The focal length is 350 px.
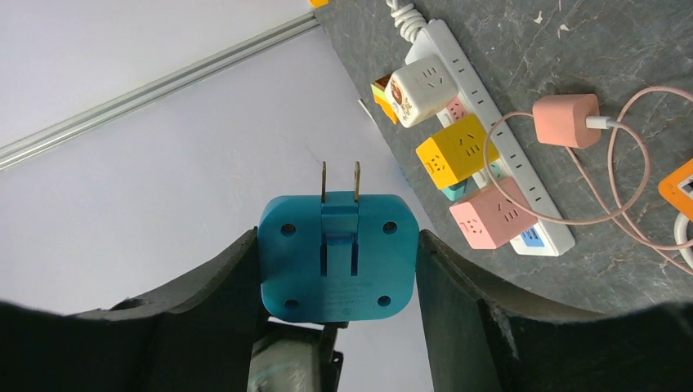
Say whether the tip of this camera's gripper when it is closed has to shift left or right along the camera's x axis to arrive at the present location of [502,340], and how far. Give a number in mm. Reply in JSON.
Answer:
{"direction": "right", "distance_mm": 31}

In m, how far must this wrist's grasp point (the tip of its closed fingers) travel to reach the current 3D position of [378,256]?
0.02

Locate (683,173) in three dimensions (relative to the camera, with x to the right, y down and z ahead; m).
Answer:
(0.218, -0.015, 0.226)

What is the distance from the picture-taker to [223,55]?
81.6 cm

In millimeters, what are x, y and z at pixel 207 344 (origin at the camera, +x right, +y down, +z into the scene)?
(-32, 34, 82)

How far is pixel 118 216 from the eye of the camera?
30.66 inches

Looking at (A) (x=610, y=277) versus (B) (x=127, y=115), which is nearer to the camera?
(A) (x=610, y=277)

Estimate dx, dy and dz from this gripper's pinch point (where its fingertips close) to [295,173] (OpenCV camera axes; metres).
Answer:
(-0.115, -0.073, 0.690)

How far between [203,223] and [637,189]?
0.76 metres

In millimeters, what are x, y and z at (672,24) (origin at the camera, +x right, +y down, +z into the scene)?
(203, -107, 218)

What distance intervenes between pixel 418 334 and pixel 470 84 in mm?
647

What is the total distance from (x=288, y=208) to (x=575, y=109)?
0.26 meters

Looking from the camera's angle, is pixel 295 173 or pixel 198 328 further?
pixel 295 173

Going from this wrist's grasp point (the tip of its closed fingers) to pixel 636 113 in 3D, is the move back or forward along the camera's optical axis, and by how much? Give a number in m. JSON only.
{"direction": "forward", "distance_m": 0.114}

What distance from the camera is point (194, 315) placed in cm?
7.4

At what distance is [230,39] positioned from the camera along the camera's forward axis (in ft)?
2.61

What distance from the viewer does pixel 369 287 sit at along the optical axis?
14.5 centimetres

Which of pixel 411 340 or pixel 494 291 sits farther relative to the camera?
pixel 411 340

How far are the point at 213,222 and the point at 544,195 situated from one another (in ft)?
2.20

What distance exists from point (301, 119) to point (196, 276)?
0.79 meters

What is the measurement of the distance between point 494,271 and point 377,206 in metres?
0.56

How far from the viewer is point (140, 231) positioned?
78.3 cm

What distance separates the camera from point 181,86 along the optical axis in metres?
0.82

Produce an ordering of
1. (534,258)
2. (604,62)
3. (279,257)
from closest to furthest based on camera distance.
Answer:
1. (279,257)
2. (604,62)
3. (534,258)

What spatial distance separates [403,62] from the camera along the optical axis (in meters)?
0.54

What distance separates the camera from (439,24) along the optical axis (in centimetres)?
40.3

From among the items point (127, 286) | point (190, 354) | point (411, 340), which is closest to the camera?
point (190, 354)
